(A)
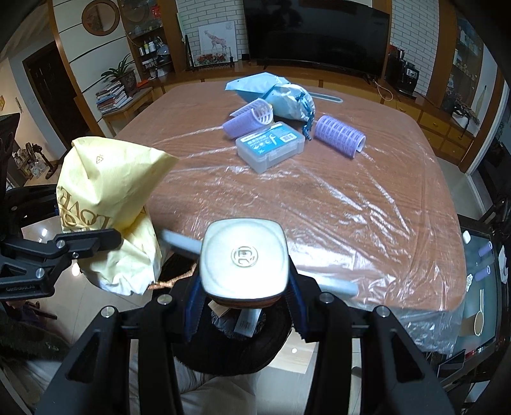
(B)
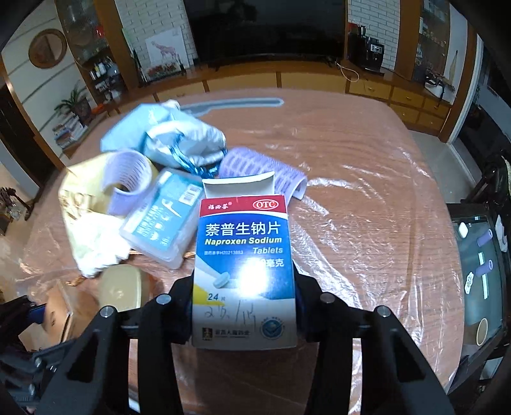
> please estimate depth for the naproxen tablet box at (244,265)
89 millimetres or so.
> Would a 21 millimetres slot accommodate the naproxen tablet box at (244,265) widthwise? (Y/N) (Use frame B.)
N
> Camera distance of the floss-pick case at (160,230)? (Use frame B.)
About 139 millimetres from the camera.
